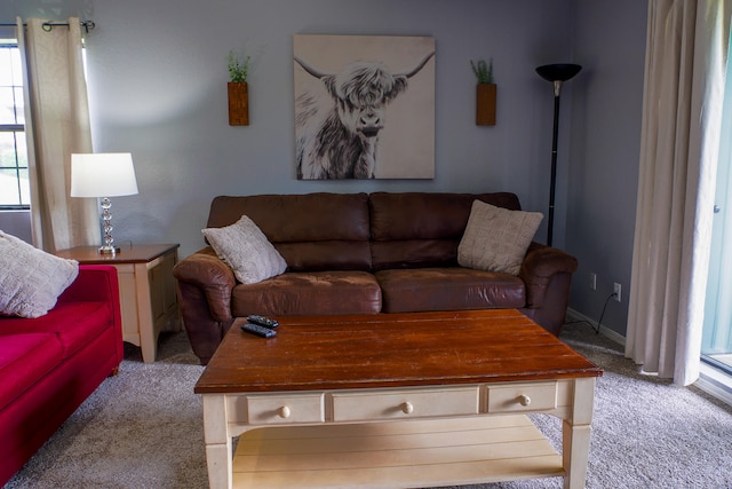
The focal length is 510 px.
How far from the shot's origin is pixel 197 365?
108 inches

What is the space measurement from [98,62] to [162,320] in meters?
1.75

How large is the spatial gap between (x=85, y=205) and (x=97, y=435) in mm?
1802

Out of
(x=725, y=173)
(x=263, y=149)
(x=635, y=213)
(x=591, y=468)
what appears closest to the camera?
(x=591, y=468)

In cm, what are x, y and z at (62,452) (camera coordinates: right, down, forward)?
(-113, 78, 189)

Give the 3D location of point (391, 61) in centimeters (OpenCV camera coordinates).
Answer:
(18, -125, 346)

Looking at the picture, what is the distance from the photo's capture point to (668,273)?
7.89 feet

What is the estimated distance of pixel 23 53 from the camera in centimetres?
314

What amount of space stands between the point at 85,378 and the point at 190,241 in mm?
1483

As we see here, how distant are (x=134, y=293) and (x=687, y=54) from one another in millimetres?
3014

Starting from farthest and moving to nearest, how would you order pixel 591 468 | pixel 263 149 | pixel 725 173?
pixel 263 149
pixel 725 173
pixel 591 468

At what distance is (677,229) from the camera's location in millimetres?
2361

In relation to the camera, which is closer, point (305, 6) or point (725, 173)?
point (725, 173)

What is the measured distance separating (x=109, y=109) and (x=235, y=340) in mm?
2335

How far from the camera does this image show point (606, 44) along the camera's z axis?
3.20m

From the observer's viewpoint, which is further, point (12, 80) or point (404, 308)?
point (12, 80)

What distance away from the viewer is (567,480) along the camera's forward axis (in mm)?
1549

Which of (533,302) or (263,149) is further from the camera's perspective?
(263,149)

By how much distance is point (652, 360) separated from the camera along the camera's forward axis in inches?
99.3

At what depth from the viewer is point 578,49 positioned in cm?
354

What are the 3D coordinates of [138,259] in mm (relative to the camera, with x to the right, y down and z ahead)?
(-1240, 81, 2762)

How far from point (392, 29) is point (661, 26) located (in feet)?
5.48

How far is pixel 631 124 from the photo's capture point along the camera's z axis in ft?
9.75
